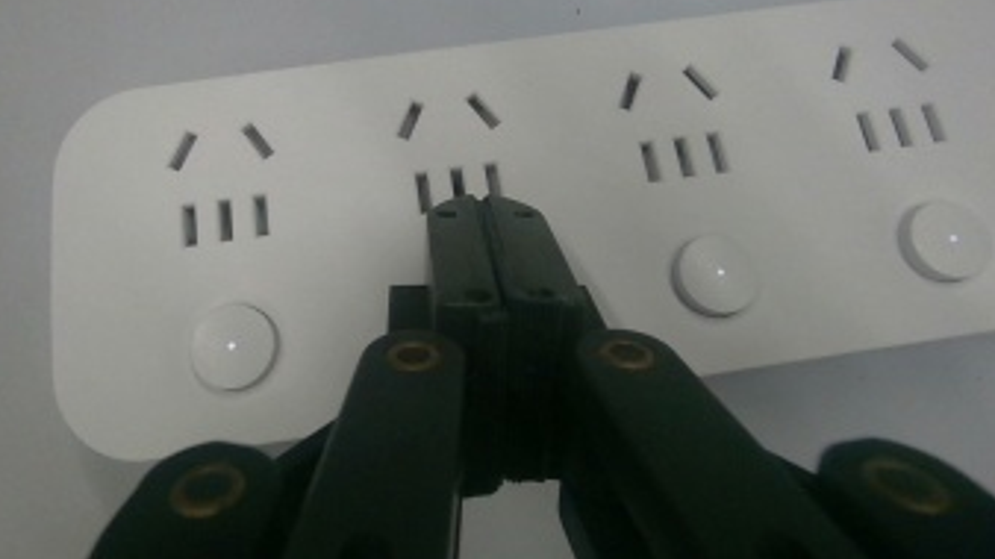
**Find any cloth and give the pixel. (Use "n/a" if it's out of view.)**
n/a

**Point to a round button. (Use "n/a" if it's out of view.)**
(234, 345)

**Give a pixel on the power strip, and its distance along the optical axis in cm. (Use "n/a" if it's out of view.)**
(331, 148), 11.9 centimeters

